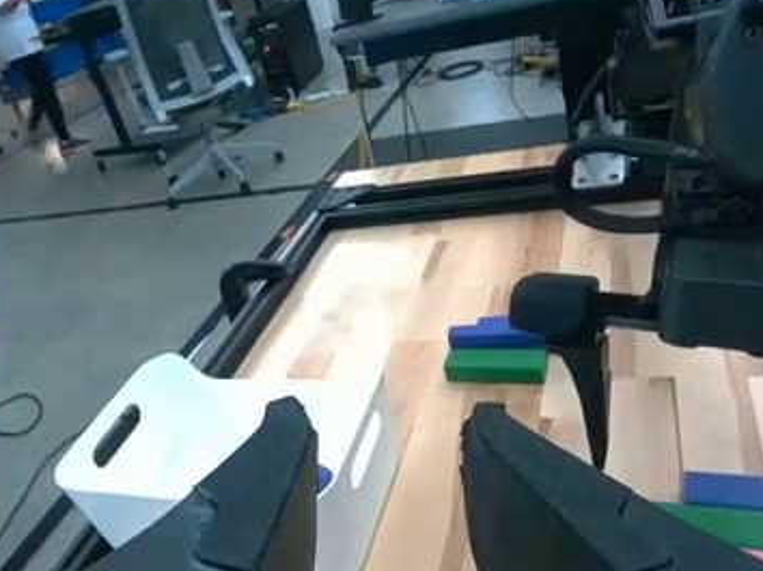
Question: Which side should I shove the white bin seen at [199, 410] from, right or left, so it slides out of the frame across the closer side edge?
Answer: right

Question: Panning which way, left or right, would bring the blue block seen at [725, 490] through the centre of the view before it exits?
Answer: right

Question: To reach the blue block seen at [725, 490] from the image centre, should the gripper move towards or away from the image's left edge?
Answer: away from

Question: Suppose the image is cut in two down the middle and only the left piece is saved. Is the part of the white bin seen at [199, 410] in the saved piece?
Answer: yes

